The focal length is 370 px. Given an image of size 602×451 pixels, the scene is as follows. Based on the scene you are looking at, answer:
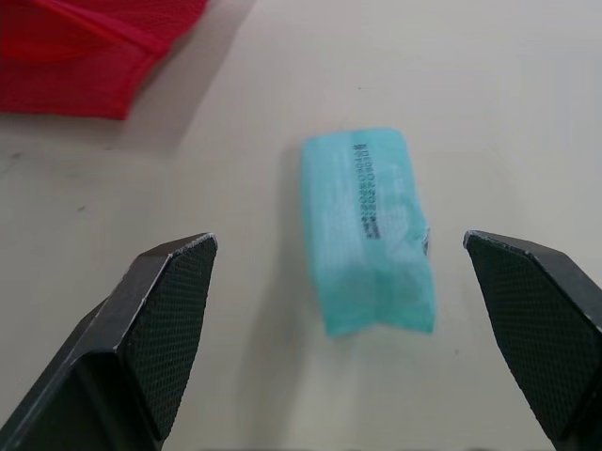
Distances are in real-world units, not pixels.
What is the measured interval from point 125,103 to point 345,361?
15.1 cm

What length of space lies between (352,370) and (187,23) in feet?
0.675

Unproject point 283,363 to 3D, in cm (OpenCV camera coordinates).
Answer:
(-0.6, 4.9, 12.7)

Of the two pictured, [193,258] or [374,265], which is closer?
[193,258]

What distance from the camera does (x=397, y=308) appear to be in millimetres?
131

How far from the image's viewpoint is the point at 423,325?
5.19 inches

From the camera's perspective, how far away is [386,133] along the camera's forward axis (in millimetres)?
168

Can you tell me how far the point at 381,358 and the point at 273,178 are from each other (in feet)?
0.293

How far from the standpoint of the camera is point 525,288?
2.97 inches

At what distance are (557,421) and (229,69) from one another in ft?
0.700

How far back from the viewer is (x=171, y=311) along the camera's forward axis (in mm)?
71

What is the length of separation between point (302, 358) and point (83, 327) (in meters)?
0.083

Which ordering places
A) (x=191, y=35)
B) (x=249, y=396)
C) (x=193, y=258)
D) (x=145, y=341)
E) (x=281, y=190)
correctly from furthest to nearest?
(x=191, y=35), (x=281, y=190), (x=249, y=396), (x=193, y=258), (x=145, y=341)

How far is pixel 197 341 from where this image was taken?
8.4cm

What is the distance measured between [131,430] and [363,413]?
82 millimetres

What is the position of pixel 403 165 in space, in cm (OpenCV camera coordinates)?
(4.5, -2.5, 15.9)

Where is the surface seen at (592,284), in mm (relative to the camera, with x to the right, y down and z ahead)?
(54, 11, 67)

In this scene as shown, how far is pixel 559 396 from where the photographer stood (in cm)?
6.6

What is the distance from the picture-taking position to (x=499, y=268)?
0.281 ft

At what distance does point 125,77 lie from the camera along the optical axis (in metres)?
0.175

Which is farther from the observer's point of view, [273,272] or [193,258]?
[273,272]

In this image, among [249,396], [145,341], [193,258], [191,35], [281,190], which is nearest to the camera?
[145,341]

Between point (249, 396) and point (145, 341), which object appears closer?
point (145, 341)
